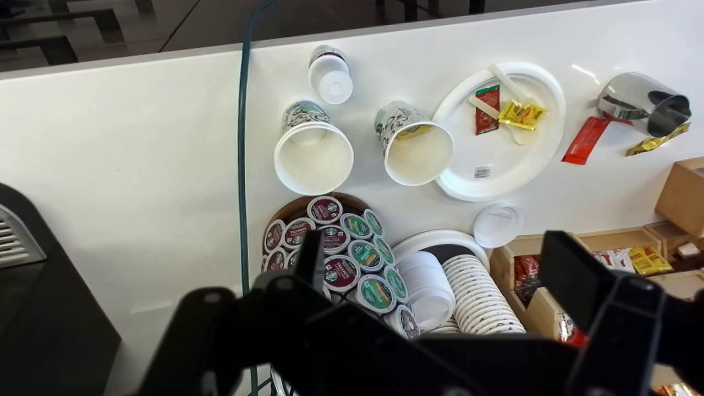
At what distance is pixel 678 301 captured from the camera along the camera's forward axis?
0.374ft

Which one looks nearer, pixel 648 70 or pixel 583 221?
pixel 648 70

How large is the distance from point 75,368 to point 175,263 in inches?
7.33

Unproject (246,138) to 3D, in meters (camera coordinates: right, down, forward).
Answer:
(-0.147, -0.083, 0.552)

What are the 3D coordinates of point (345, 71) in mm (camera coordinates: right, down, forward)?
(-10, -140, 441)

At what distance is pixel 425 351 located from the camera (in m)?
0.08

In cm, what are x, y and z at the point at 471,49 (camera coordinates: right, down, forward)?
(15.7, -20.1, 53.9)

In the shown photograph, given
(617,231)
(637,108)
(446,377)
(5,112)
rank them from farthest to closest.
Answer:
1. (617,231)
2. (637,108)
3. (5,112)
4. (446,377)

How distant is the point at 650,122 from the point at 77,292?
2.823ft

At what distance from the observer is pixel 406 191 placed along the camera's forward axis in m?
0.66

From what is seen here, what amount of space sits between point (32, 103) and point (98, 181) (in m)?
0.12

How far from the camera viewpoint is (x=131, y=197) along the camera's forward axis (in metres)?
0.57

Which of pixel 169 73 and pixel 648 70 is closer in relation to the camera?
pixel 169 73

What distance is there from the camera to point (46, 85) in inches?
18.46

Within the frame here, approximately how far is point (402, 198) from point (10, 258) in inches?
21.73

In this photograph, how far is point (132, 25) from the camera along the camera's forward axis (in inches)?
29.91

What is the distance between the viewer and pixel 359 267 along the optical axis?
497 mm

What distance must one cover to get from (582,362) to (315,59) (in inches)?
17.46

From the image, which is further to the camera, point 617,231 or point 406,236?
point 617,231

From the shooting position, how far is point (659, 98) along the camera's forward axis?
560 mm

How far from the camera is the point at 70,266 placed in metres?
0.59

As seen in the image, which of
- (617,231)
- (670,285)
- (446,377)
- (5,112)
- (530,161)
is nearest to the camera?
(446,377)

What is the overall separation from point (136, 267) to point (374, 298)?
0.41 metres
